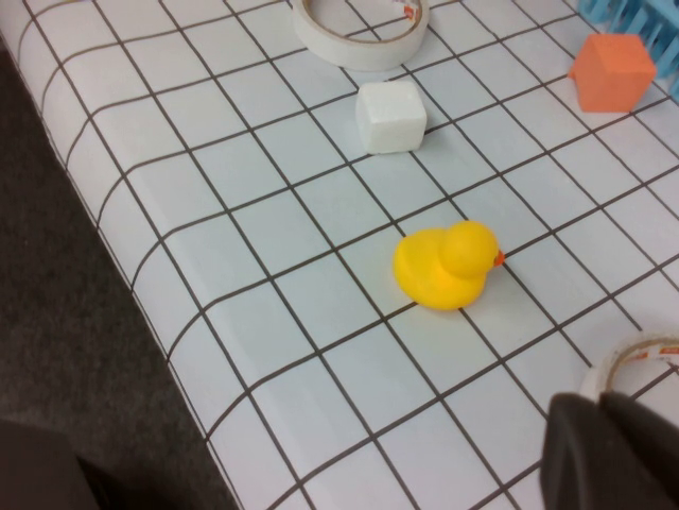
With the gripper opened to 10 centimetres, will the yellow duck fit between the fingers?
A. Yes
B. No
-> A.
Give the depth of the yellow duck relative to the camera.
A. 16.1 centimetres
B. 22.9 centimetres
C. 32.7 centimetres
-> C.
